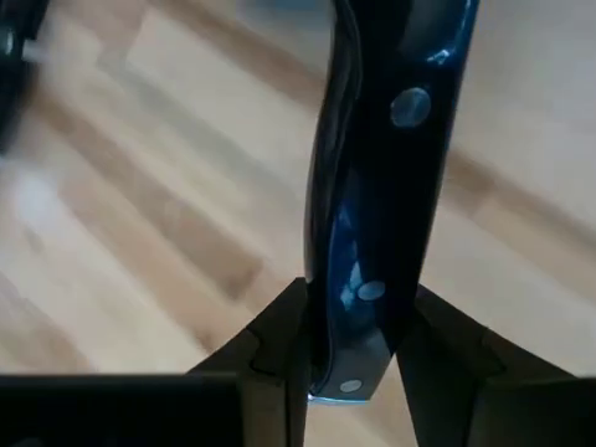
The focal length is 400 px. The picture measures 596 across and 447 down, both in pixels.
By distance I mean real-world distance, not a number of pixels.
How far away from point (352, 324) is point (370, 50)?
2.23 inches

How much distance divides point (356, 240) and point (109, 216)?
28.5 cm

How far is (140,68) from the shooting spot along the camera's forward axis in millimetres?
298

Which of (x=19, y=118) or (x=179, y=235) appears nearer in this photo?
(x=179, y=235)

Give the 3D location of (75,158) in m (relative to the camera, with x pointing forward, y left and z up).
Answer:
(0.331, 0.179, 0.052)

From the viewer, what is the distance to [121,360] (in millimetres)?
315

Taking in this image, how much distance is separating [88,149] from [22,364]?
20.6 cm

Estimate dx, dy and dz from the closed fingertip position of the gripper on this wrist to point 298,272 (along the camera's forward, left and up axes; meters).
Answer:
(0.138, 0.015, -0.011)

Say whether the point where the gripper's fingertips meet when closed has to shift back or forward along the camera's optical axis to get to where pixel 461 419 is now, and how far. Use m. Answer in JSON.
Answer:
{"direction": "back", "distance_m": 0.046}

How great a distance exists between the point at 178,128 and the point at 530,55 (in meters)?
0.22

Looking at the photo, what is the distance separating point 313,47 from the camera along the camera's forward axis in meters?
0.24

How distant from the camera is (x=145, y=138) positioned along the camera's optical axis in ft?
0.98

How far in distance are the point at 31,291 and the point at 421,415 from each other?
0.38 m

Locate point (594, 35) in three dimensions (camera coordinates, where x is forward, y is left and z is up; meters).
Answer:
(0.177, -0.136, 0.086)

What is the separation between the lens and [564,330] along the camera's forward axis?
7.32 inches

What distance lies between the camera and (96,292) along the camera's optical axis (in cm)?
32.5

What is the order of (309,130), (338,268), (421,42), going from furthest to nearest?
(309,130) → (338,268) → (421,42)

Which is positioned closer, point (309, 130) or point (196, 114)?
point (309, 130)

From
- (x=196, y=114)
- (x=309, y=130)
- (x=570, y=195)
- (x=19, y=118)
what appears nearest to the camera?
(x=570, y=195)

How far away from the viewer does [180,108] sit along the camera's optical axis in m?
0.28

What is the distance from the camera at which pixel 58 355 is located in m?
0.35

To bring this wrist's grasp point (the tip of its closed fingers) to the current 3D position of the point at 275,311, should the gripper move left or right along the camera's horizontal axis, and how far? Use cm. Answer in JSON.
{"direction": "left", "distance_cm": 2.0}

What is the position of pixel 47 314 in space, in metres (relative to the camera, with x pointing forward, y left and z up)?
(0.352, 0.214, -0.078)

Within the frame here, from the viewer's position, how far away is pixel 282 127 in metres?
0.25

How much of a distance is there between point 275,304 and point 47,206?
0.34 metres

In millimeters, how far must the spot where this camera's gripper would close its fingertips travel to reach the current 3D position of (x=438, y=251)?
118
